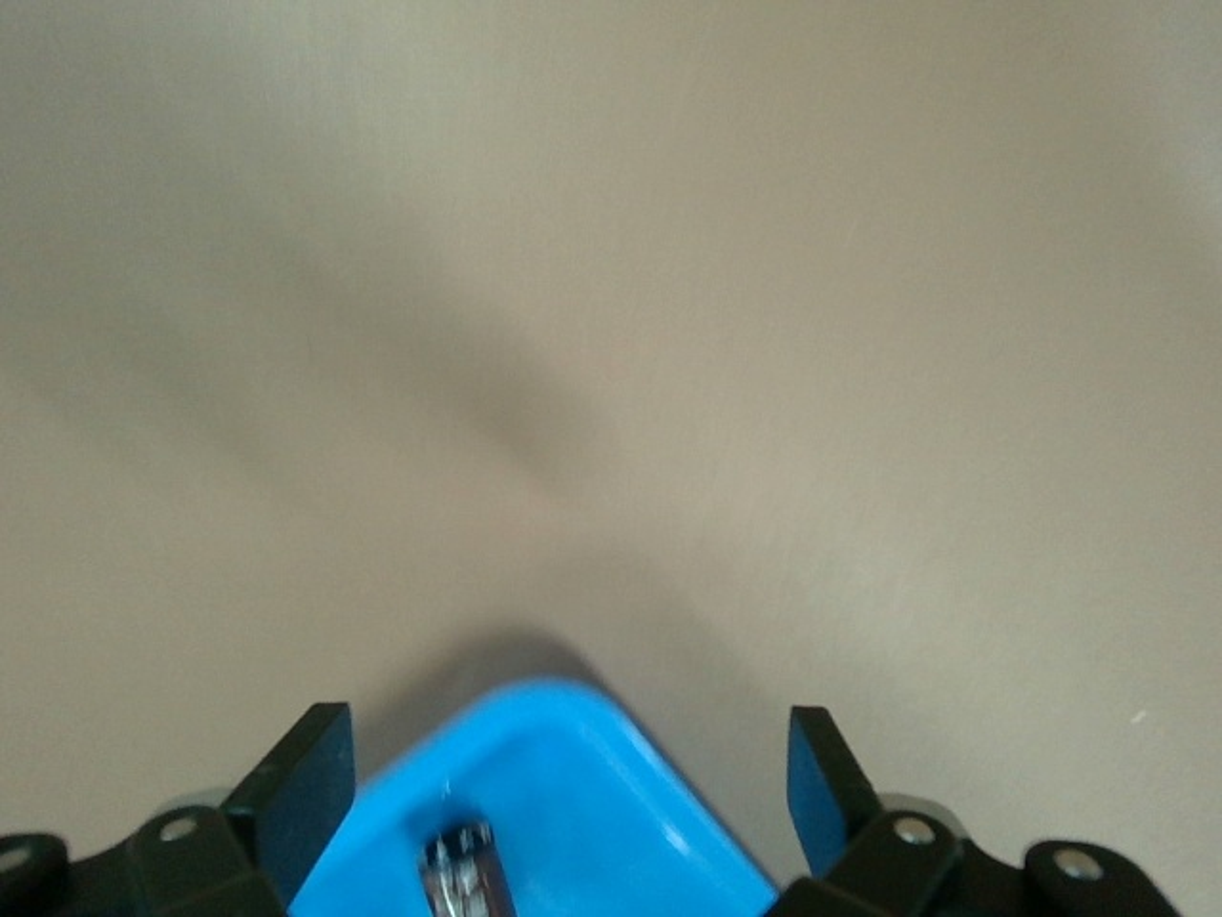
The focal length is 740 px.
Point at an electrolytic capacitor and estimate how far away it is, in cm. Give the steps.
Pixel: (461, 864)
Edge pixels: (426, 887), (501, 866)
Span in pixels = sqrt((501 - 426)^2 + (887 - 866)^2) = 78 px
True span: about 2.6 cm
Distance from the camera = focal length * true span / span in pixels = 740 * 2.6 / 78 = 24.7 cm
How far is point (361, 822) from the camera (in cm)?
25.0
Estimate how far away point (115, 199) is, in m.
0.240
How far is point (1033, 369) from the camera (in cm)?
27.2
